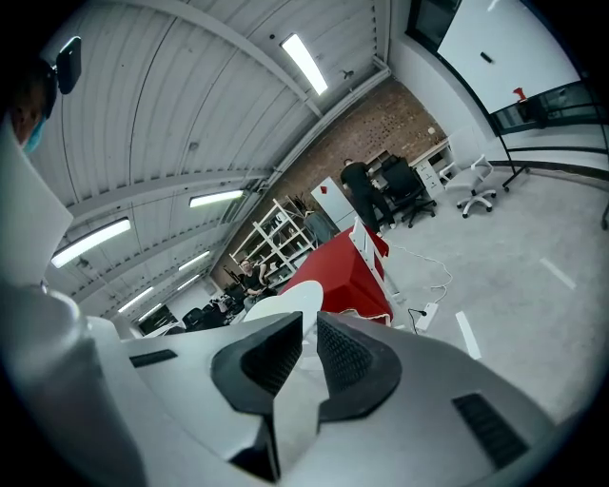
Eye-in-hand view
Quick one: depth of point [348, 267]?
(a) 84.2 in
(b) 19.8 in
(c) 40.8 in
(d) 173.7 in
b
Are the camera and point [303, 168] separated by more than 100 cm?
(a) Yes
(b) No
a
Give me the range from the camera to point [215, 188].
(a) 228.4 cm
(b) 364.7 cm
a
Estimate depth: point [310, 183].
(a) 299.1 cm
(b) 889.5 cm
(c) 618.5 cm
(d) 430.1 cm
a
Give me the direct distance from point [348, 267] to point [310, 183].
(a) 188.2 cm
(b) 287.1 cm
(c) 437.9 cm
b
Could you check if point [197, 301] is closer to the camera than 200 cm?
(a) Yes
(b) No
b
